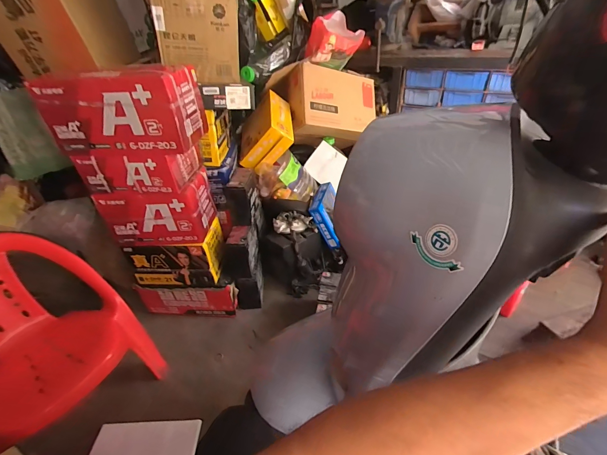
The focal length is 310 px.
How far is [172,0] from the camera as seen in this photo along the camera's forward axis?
38.44 inches

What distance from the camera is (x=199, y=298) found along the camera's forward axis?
1.279 metres

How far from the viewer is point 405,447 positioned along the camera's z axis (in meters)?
0.226

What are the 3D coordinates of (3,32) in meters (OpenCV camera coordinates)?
(-1.031, -0.670, 1.050)

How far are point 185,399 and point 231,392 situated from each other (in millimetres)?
186

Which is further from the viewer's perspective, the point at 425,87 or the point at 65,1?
the point at 425,87

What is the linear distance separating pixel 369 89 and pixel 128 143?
4.049 feet

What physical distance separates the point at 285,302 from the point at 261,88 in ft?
3.323

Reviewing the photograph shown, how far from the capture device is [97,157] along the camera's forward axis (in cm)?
95.2

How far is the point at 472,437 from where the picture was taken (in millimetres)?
214

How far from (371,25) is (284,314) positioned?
5.753ft

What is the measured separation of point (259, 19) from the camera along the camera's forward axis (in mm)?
1382

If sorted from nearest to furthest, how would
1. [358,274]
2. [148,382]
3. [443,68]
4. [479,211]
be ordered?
[479,211] → [358,274] → [148,382] → [443,68]

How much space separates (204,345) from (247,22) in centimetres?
138.2

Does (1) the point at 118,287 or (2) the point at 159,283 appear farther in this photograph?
(1) the point at 118,287

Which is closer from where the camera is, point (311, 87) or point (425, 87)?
point (311, 87)

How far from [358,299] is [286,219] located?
3.053 feet

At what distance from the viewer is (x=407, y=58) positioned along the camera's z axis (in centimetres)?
181.3

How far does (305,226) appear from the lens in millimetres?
1375

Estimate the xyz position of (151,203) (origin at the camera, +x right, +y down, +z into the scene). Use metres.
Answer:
(-0.509, -0.081, 1.023)

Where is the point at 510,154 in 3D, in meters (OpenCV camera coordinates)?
(0.180, -0.063, 0.265)

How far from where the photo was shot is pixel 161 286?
126.5cm

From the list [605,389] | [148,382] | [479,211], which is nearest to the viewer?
[605,389]
